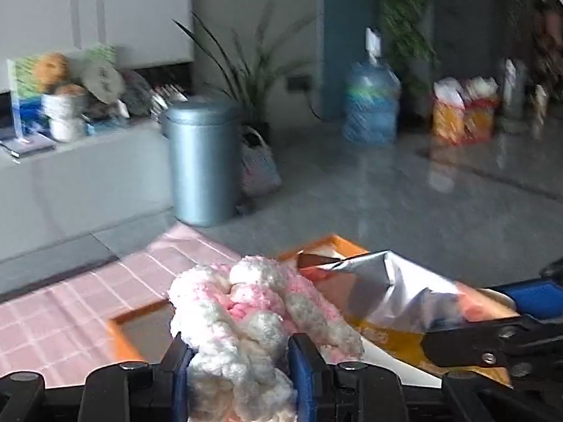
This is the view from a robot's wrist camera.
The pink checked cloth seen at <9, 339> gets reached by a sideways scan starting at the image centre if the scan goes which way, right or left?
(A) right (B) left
(B) left
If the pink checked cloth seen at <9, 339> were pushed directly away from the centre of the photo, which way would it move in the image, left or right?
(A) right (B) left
(B) left
